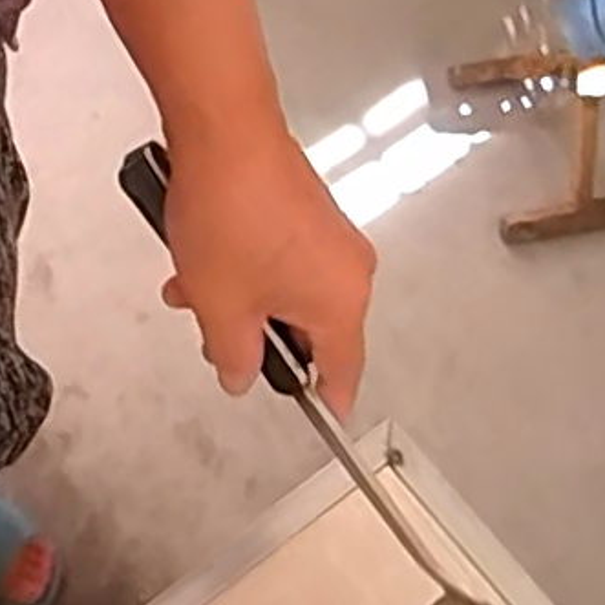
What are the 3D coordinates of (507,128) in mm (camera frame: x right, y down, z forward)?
(253, -215, 1415)

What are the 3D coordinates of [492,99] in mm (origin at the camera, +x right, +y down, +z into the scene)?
(237, -255, 1432)

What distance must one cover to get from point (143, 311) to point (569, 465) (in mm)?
538

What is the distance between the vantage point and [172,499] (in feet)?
3.984

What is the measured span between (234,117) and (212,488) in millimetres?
900

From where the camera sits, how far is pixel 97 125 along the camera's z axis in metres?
1.357

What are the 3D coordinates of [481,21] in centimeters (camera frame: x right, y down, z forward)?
(23.2, -36.9, 149.6)

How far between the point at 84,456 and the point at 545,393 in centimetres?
54.5

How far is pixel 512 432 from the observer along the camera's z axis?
50.70 inches

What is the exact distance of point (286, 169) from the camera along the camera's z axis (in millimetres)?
405

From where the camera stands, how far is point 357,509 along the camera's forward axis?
685 millimetres

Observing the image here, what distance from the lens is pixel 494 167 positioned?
54.95 inches

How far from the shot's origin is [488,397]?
4.271 ft

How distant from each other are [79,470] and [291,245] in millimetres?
850

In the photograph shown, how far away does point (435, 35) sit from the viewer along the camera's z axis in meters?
1.494

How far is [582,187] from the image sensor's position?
4.392 feet

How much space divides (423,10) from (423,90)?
0.467 feet

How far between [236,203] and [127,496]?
0.852m
